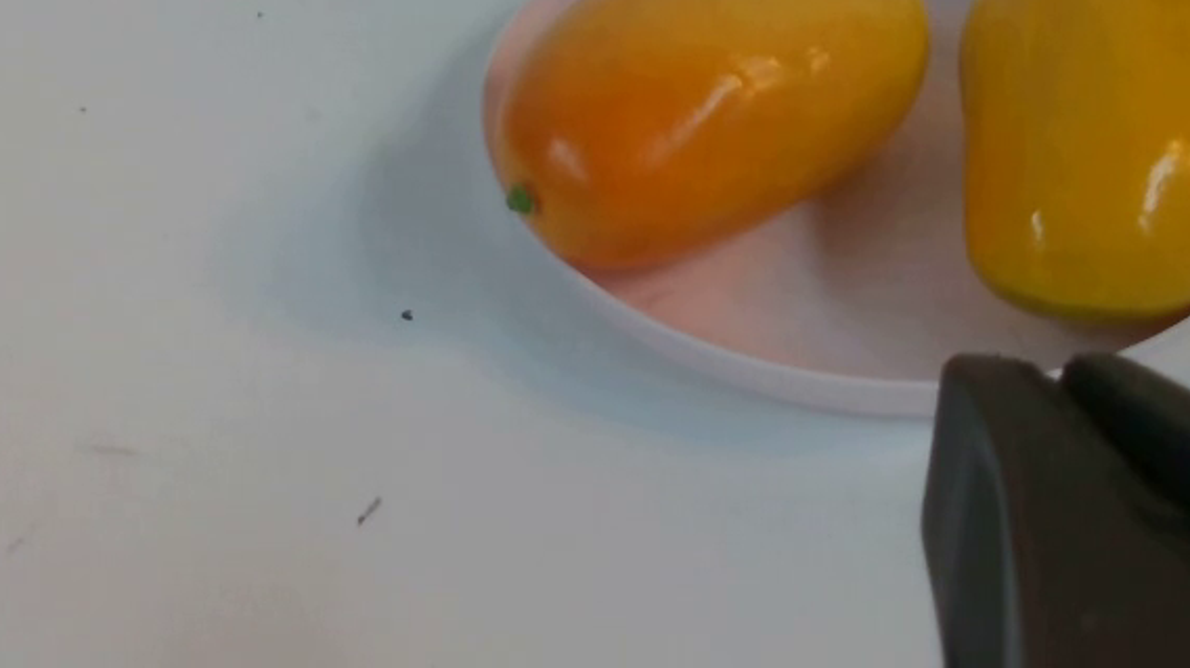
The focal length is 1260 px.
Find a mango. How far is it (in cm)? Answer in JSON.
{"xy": [700, 93], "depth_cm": 26.0}
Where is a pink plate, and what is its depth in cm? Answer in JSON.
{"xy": [836, 306], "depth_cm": 28.3}
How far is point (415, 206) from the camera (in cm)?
32.1
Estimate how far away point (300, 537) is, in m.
0.25
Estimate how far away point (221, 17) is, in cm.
39.0
